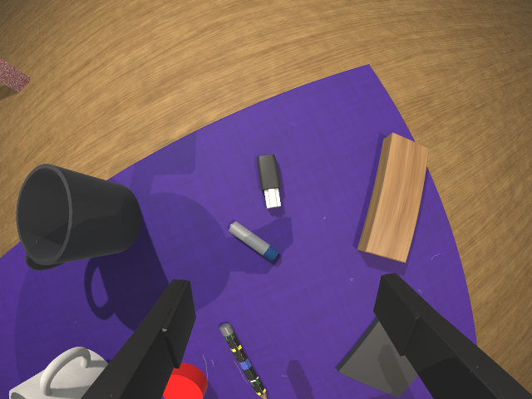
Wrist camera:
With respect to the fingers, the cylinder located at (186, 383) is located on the left.
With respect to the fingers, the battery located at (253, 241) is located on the left.
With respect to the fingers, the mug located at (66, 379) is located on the left.
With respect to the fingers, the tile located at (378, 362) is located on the right.
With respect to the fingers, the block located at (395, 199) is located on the right.
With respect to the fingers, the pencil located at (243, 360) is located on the left.
